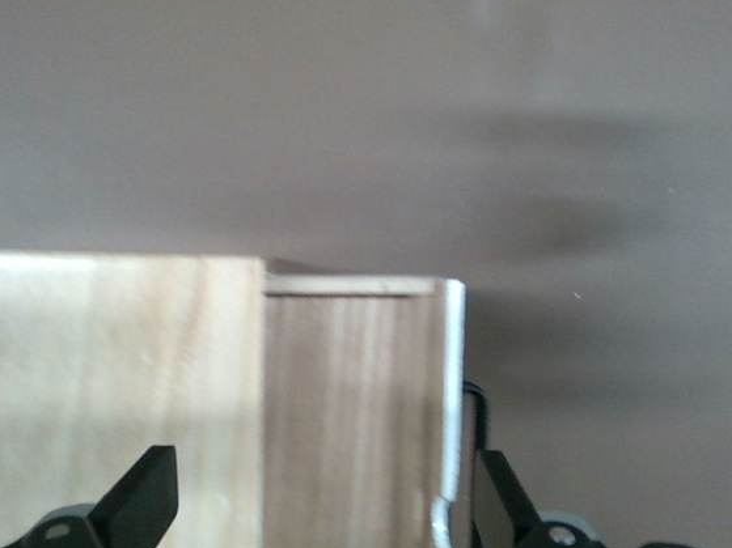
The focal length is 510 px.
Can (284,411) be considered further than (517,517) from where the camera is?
Yes

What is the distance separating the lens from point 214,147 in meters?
0.478

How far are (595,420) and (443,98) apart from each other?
37.2 centimetres

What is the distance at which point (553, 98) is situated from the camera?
1.713 feet

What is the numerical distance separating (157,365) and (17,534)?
4.58 inches

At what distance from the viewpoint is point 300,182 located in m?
0.490

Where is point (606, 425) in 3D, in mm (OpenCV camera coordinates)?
(258, 163, 540)

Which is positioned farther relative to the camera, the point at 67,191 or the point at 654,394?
the point at 654,394

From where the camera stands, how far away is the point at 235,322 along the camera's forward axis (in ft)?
0.917

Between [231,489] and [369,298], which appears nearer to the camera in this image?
[231,489]

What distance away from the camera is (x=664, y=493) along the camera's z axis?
1.805ft

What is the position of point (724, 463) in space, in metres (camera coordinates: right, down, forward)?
(0.398, 0.211, 0.558)

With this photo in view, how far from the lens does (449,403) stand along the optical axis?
0.354 m

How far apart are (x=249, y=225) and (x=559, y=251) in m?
0.316

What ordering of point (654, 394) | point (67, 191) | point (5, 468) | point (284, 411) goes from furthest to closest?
point (654, 394), point (67, 191), point (284, 411), point (5, 468)

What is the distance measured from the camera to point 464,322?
0.516 meters

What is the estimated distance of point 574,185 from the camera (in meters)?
0.528

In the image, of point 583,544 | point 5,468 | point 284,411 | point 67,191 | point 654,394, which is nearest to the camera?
point 583,544

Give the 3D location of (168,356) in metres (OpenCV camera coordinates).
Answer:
(-0.108, 0.045, 0.274)

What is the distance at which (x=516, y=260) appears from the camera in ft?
1.712

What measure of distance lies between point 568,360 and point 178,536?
16.21 inches

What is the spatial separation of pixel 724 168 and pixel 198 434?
58.6cm

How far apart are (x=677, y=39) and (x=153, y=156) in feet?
1.789
